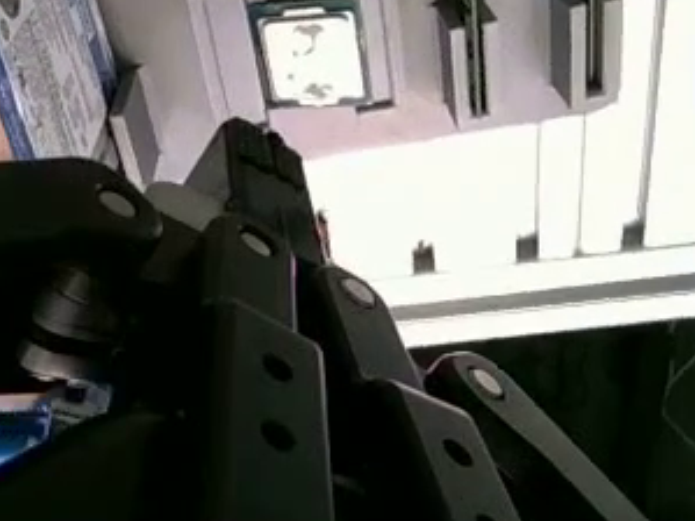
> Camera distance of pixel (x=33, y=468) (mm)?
~76 millimetres
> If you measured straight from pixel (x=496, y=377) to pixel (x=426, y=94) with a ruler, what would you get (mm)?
~208 millimetres
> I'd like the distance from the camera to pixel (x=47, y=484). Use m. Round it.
~0.07 metres
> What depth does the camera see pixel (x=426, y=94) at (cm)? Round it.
~32 centimetres
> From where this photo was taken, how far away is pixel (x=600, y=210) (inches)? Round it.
~14 inches
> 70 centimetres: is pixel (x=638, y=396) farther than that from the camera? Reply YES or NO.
YES
